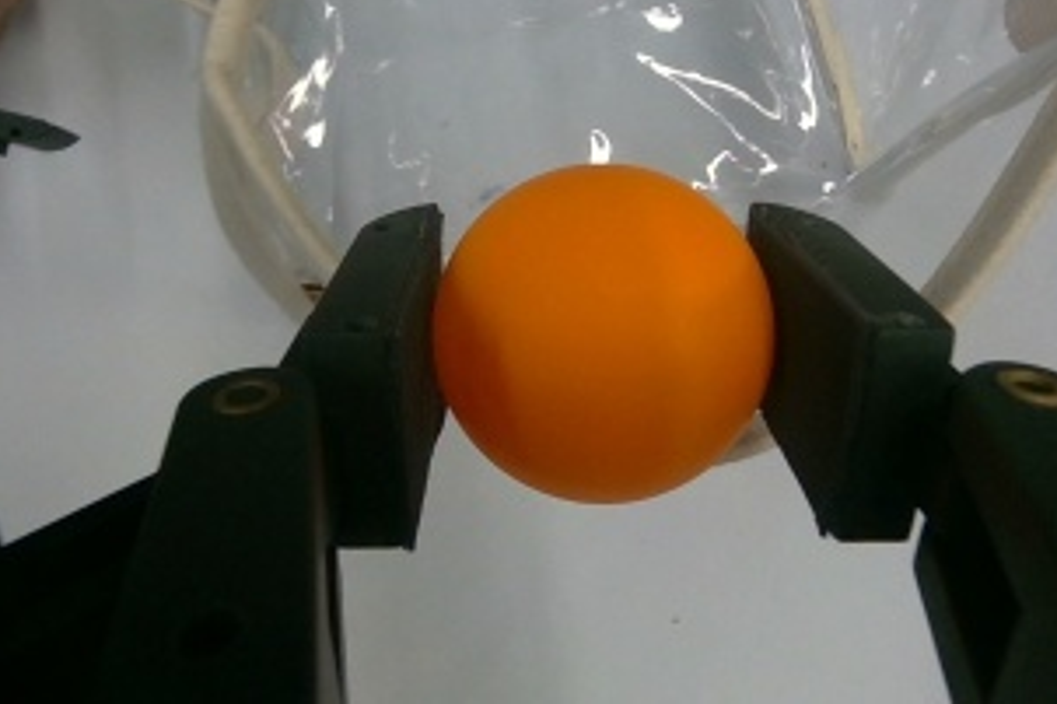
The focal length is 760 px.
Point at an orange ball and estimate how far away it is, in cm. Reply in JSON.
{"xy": [600, 306], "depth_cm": 8.8}
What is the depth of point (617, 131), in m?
0.320
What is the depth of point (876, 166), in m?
0.314
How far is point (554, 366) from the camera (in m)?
0.088
